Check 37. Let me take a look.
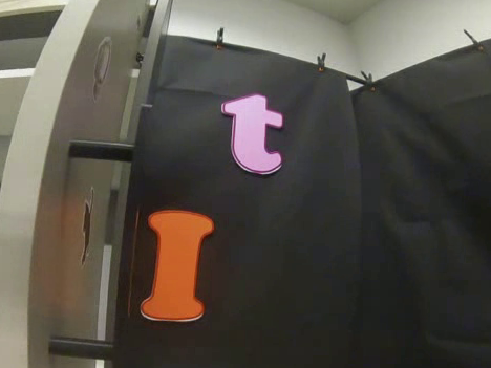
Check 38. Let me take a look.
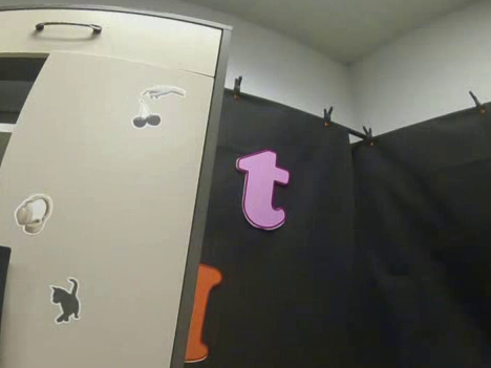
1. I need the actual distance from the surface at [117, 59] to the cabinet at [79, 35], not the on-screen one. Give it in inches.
3.9 inches.
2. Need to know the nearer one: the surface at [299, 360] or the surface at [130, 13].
The surface at [130, 13].
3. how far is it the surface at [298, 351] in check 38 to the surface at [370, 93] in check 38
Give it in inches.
73.2 inches.
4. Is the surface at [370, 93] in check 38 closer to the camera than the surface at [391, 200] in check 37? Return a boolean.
False
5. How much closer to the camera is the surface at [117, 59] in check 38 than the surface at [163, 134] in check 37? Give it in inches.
18.8 inches.
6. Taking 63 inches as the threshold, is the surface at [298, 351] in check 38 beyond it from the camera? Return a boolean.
False
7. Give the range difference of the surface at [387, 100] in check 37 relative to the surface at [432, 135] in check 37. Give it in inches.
7.4 inches.
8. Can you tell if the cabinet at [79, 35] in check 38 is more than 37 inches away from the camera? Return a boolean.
False
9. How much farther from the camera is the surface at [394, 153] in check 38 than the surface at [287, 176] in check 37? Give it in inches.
7.0 inches.
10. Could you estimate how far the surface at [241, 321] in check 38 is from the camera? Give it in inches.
37.2 inches.
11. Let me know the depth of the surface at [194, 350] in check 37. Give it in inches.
30.5 inches.
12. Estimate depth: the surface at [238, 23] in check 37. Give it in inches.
54.5 inches.
